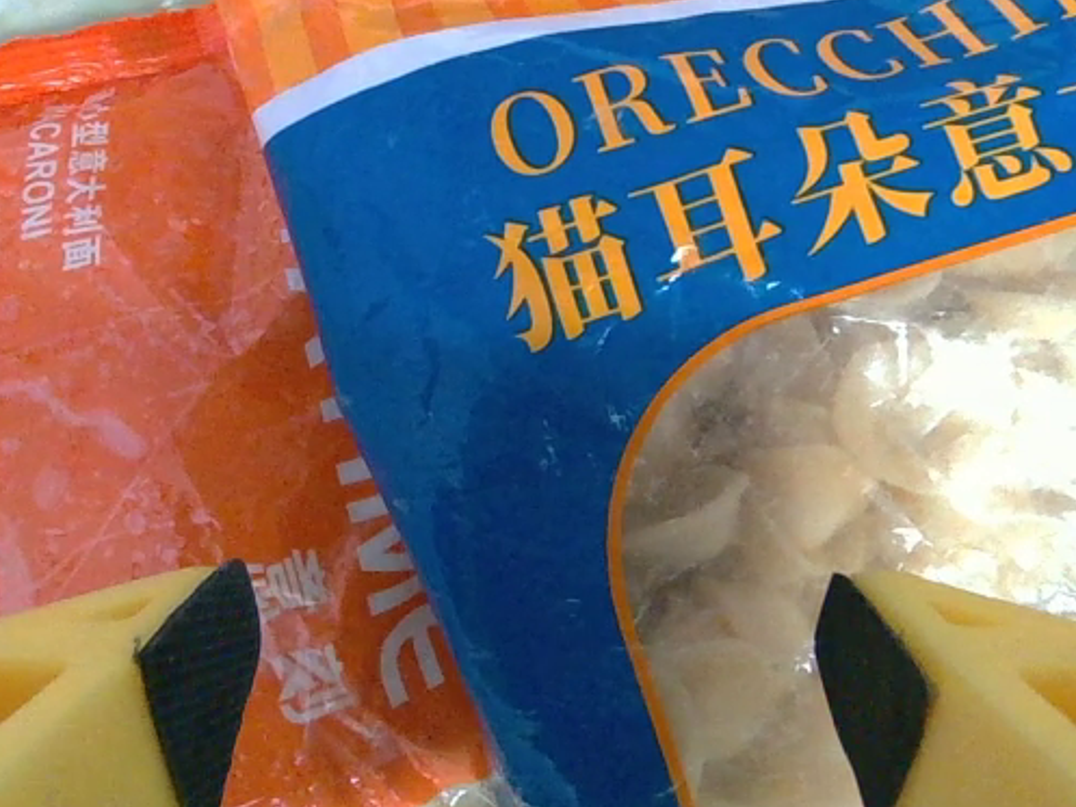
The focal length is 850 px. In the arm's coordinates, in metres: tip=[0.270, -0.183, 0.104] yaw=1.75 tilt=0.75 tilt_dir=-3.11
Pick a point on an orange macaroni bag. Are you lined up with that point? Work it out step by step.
Orange macaroni bag: pixel (85, 392)
Where the gripper would land if it went straight down: (533, 555)
Error right in the picture ≈ -0.064 m
Error up in the picture ≈ 0.021 m
Picture right, in the arm's axes = (cos(yaw), sin(yaw)) = (cos(1.75), sin(1.75)) = (-0.178, 0.984)
Picture up, in the arm's axes = (-sin(yaw), cos(yaw)) = (-0.984, -0.178)
Move = error right × picture right + error up × picture up = -0.064 × (-0.178, 0.984) + 0.021 × (-0.984, -0.178) = (-0.009, -0.067) m
Target = tip + move = (0.270, -0.183) + (-0.009, -0.067) = (0.261, -0.250) m
Distance to move = √((-0.009)² + (-0.067)²) = 0.068 m
Lined up (within 0.02 m)? 0.068 ≥ 0.02, so no
